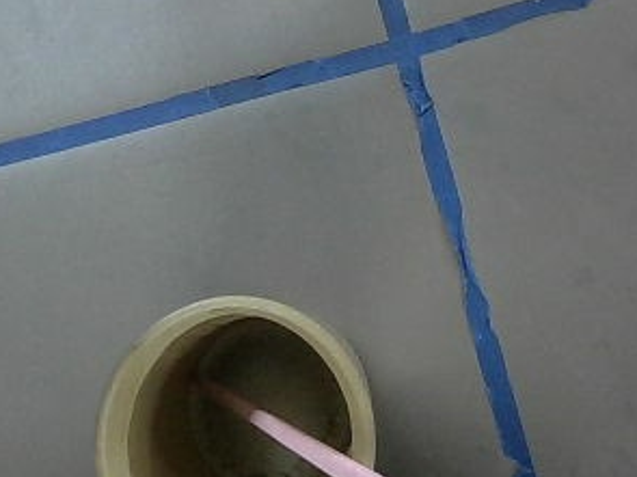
(1) Quick one: depth of pixel <601, 342>? (in centimeters) Answer in JSON.
Solution: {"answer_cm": 40.8}
(2) the camera and pixel <387, 156> less than 30 centimetres apart? Answer in JSON.
Solution: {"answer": false}
(3) From the camera, how far is pixel <353, 89>? (in centimeters) Answer in JSON.
Solution: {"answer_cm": 42.1}
